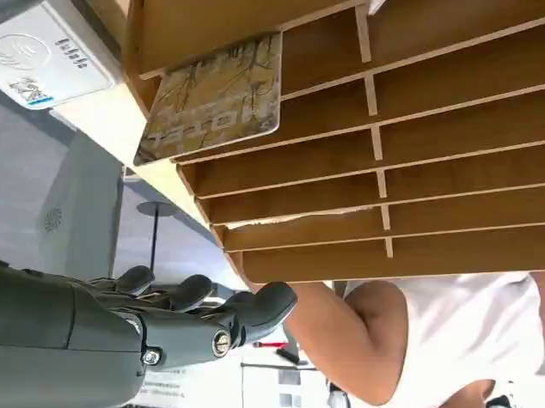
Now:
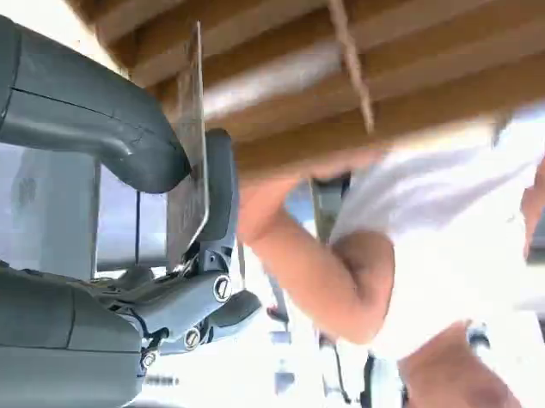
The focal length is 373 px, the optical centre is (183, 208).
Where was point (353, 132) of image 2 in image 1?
[378, 256]
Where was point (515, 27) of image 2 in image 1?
[516, 201]
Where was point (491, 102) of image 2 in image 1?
[498, 249]
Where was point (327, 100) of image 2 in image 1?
[358, 235]
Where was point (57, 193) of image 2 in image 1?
[81, 223]
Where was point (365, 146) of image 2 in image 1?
[388, 270]
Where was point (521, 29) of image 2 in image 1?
[521, 205]
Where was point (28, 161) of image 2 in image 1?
[57, 189]
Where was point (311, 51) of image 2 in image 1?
[347, 201]
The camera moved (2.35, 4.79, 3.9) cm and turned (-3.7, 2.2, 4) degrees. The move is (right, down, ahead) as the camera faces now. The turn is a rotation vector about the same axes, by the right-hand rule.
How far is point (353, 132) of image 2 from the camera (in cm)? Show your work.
Match in image 1: (378, 256)
Lens distortion: small
Corrected for the turn = (378, 256) rotated by (3.7, -2.2, -4) degrees = (361, 218)
Parallax in y = 218 - 132 = 86 px
Pixels from centre = 218 - 208 = 10 px
Depth = (focal length · move down - pixels from centre · move ahead) / parallax = (373 · 4.79 - 10 · 3.9) / 86 = (1786.67 - 39) / 86 = 1747.67 / 86 = 20.3 cm
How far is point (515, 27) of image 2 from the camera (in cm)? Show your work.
Match in image 1: (516, 201)
Lens distortion: small
Corrected for the turn = (516, 201) rotated by (3.7, -2.2, -4) degrees = (491, 155)
Parallax in y = 155 - 27 = 128 px
Pixels from centre = 155 - 208 = -53 px
Depth = (focal length · move down - pixels from centre · move ahead) / parallax = (373 · 4.79 - (-53) · 3.9) / 128 = (1786.67 - (-206.7)) / 128 = 1993.37 / 128 = 15.6 cm
